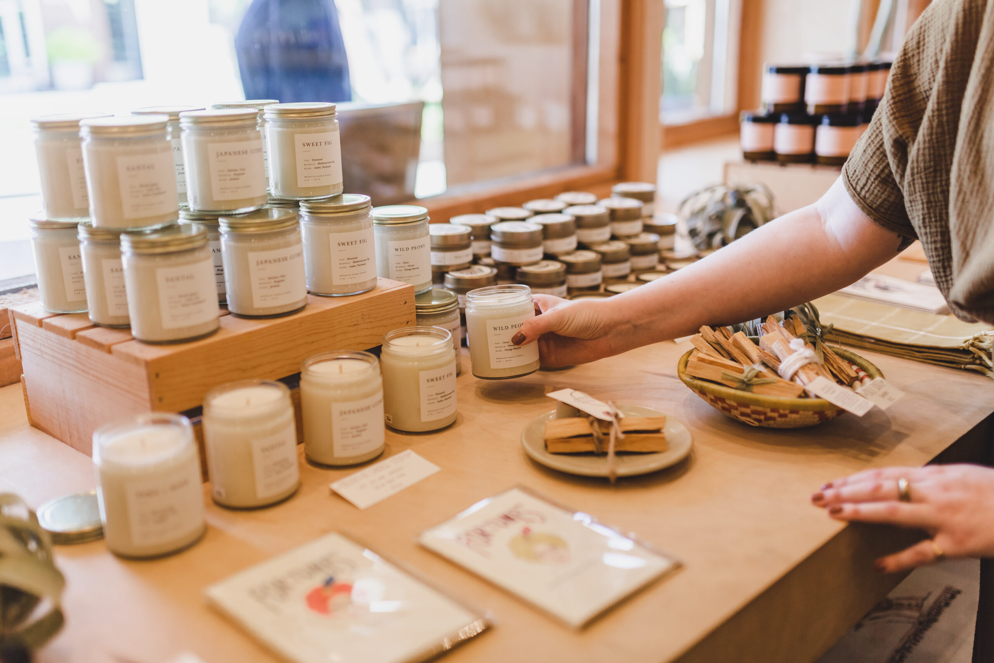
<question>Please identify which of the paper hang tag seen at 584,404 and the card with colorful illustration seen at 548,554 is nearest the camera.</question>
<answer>card with colorful illustration</answer>
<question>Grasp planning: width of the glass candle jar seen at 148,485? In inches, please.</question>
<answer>2.8</answer>
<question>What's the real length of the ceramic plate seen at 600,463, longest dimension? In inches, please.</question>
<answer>5.1</answer>
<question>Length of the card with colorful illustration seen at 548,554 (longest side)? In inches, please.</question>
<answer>6.8</answer>
